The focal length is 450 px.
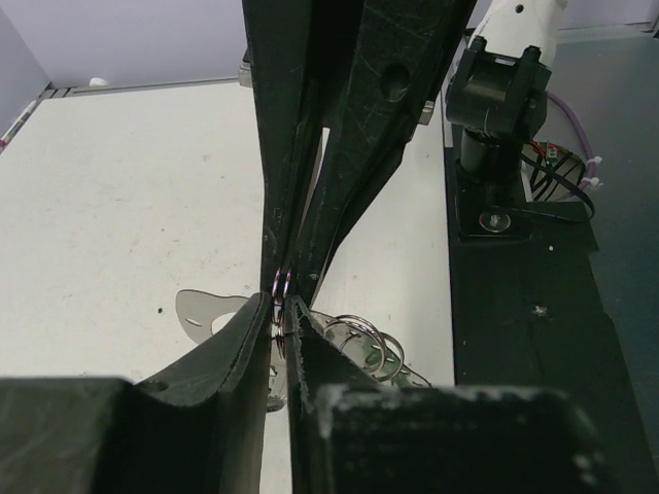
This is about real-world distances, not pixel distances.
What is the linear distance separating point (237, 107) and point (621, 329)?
562 millimetres

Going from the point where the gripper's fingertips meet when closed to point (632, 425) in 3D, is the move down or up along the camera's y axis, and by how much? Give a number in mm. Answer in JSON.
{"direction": "down", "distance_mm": 116}

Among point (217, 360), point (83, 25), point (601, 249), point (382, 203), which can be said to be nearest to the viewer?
point (217, 360)

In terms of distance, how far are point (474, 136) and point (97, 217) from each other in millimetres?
476

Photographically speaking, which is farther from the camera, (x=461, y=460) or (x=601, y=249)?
(x=601, y=249)

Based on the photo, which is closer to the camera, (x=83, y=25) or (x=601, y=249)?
(x=601, y=249)

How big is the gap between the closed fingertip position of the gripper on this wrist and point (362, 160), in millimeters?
54

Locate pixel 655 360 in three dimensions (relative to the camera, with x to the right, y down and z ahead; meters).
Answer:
(0.265, 0.093, 0.381)

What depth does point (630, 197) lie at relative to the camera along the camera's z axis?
0.485m

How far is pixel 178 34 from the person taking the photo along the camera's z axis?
748mm

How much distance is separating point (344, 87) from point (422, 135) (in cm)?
47.3

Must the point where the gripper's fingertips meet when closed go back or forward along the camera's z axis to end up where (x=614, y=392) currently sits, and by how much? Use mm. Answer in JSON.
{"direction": "forward", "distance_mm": 219}

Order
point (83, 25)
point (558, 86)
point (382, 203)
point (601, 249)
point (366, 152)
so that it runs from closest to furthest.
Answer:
1. point (366, 152)
2. point (601, 249)
3. point (382, 203)
4. point (558, 86)
5. point (83, 25)

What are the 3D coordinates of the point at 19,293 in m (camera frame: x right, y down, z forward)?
(-0.378, 0.057, 0.509)

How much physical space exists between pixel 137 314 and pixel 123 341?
0.033 metres

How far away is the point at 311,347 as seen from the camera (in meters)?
0.096

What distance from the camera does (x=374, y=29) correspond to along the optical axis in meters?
0.115

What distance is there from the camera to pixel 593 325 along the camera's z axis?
0.403 meters

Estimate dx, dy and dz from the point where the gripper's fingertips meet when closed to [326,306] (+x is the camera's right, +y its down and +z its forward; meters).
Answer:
(0.014, 0.041, 0.301)

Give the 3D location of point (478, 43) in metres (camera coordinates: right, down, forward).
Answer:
(0.131, -0.181, 0.408)

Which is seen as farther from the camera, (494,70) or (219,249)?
(219,249)

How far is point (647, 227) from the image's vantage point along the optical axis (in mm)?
459

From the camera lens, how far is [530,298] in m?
0.425

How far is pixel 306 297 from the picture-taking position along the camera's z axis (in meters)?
0.154

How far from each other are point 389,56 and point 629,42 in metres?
0.698

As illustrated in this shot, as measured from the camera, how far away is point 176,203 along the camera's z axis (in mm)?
570

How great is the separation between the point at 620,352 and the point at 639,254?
110mm
